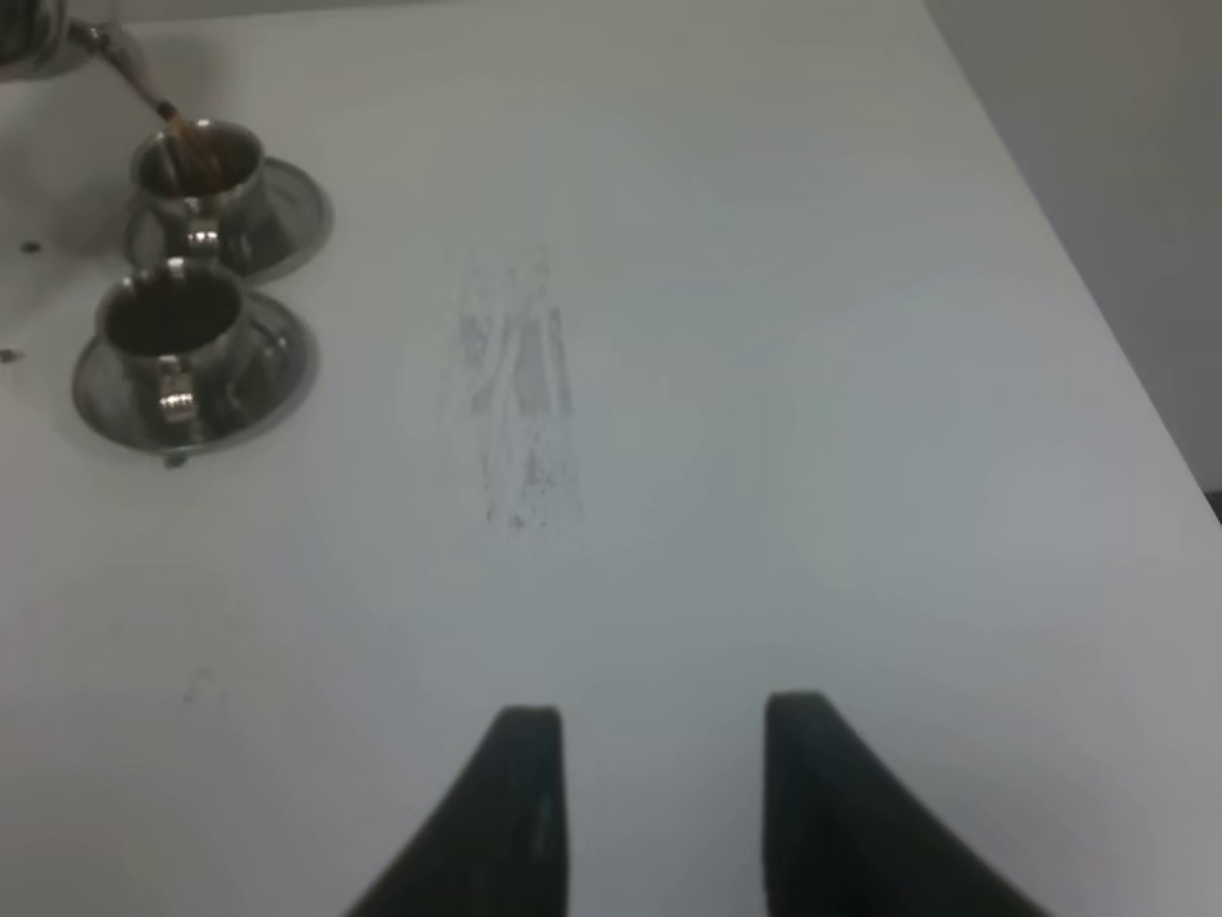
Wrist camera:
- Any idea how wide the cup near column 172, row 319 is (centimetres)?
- 4.9 centimetres
